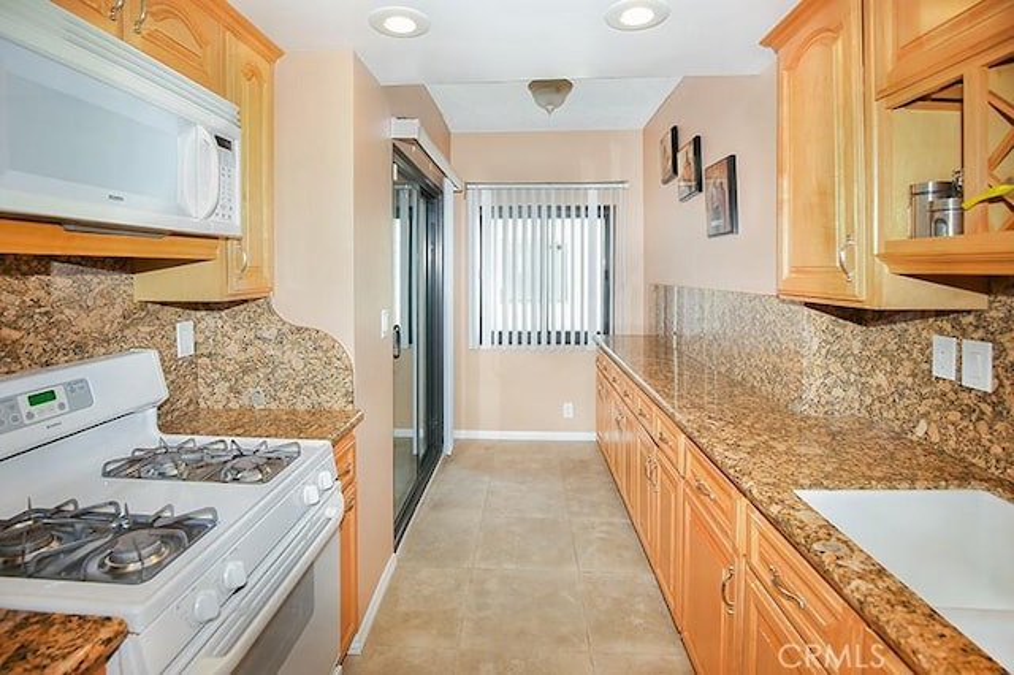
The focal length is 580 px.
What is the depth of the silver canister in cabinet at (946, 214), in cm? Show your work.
Endpoints: (946, 197), (946, 237)
Physical span ≈ 8.6 cm
Apparent span = 237 - 197 = 40 px
Distance from the camera = focal length × physical span / apparent span = 580 × 8.6 / 40 = 124.7 cm
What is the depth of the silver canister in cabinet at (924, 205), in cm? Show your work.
Endpoints: (928, 180), (928, 236)
Physical span ≈ 13.2 cm
Apparent span = 236 - 180 = 56 px
Distance from the camera = focal length × physical span / apparent span = 580 × 13.2 / 56 = 136.7 cm
